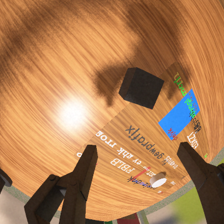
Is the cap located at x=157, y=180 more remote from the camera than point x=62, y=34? yes
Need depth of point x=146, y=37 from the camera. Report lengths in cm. 11.9 cm, roughly.
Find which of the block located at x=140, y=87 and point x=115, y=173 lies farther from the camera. Looks like point x=115, y=173.
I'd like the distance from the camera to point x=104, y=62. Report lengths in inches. Estimated at 5.1 in.
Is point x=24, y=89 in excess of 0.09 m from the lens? yes
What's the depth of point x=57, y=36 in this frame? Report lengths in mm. The depth is 107 mm.
